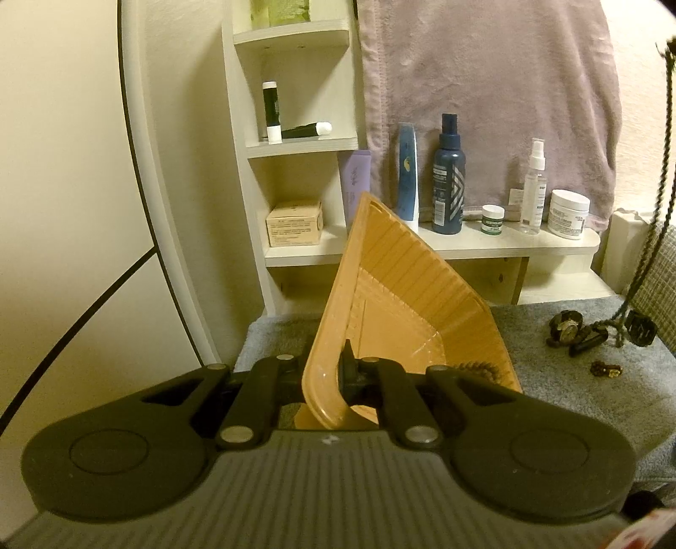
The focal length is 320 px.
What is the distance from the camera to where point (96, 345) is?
0.28 metres

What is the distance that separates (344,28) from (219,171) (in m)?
0.27

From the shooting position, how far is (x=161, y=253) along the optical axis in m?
0.43

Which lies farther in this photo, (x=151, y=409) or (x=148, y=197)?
(x=148, y=197)

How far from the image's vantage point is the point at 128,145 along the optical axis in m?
0.34

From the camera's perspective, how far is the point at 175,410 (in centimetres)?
6.4

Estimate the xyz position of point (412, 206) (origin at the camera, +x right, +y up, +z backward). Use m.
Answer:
(0.100, 0.076, -0.372)

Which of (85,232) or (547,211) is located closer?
(85,232)

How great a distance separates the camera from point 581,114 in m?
0.31

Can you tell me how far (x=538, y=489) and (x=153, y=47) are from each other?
1.786 ft

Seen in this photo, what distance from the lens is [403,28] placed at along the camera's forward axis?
11.79 inches

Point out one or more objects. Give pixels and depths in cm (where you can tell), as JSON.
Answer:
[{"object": "woven cushion", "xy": [658, 270]}, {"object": "mauve towel", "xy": [486, 97], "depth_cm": 33.4}, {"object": "necklace", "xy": [663, 169]}, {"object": "small earring", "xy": [607, 370]}, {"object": "cardboard box", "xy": [295, 223], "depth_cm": 37.8}, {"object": "orange ribbed tray", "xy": [406, 304], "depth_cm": 35.6}]

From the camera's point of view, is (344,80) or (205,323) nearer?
(344,80)

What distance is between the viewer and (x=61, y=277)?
0.24 meters

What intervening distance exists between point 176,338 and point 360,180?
37.7cm

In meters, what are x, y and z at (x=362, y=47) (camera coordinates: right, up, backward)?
(0.039, 0.271, -0.316)

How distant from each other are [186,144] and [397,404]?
45.1cm

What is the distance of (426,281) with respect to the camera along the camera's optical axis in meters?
0.35
